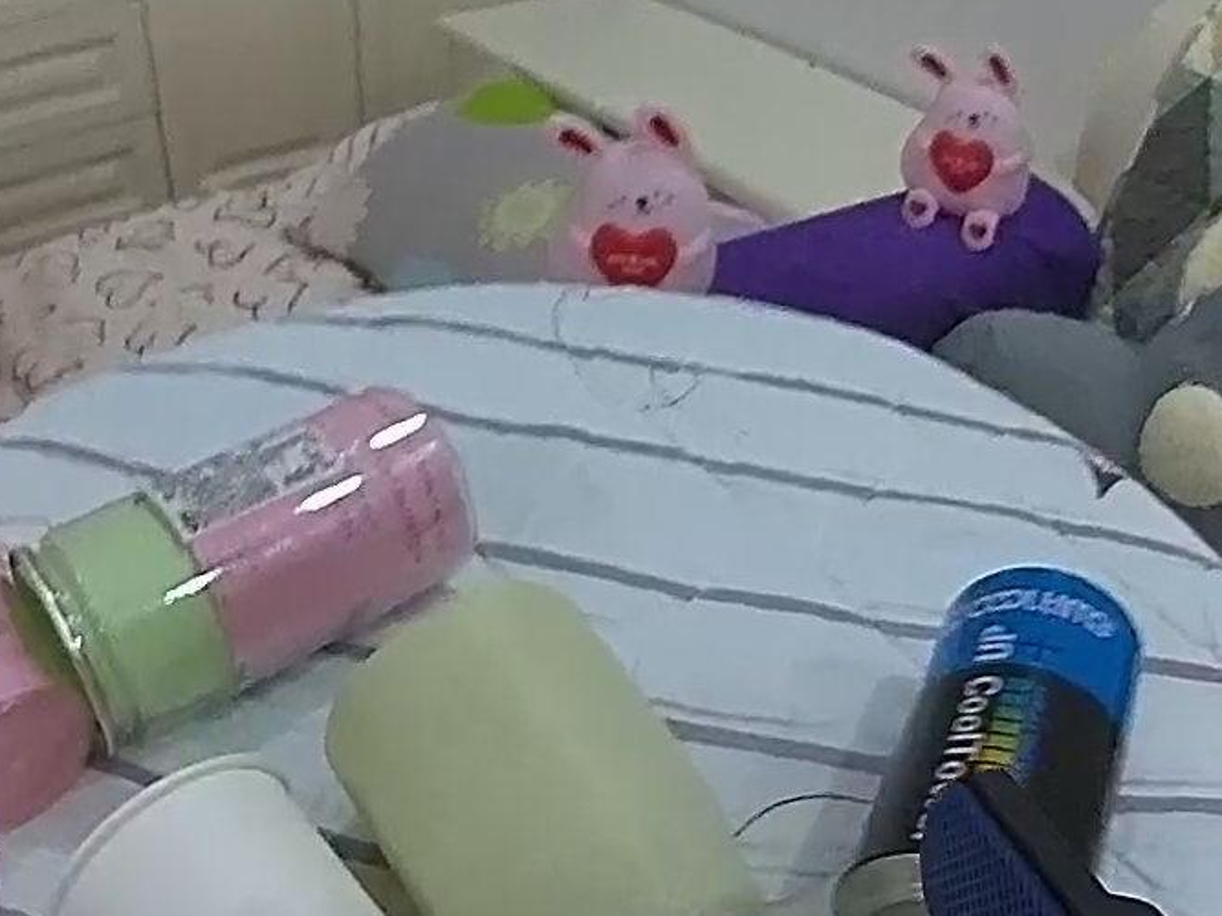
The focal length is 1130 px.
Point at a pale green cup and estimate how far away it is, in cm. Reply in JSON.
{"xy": [548, 823], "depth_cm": 23.7}
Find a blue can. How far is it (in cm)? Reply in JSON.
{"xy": [1026, 684], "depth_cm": 25.7}
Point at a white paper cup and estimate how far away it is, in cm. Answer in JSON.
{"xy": [202, 915], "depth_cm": 21.9}
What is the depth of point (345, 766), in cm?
27.0
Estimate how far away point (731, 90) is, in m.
1.439
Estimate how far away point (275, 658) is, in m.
0.328
